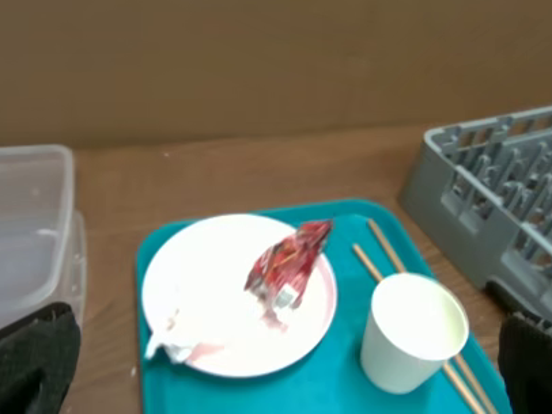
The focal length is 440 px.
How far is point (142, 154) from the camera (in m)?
0.60
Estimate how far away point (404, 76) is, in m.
0.68
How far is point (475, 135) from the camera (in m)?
0.58
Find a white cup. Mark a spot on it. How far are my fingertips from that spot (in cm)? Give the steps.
Where the fingertips would meet: at (286, 327), depth ≈ 9.5 cm
White cup: at (415, 338), depth ≈ 35.2 cm
Ahead = object depth - fingertip depth = 35.2 - 9.5 = 25.7 cm
Right of the fingertips ≈ 10.1 cm
Down from the fingertips ≈ 10.0 cm
Distance = √(ahead² + right² + down²) = √(25.7² + 10.1² + 10.0²) = 29.4 cm
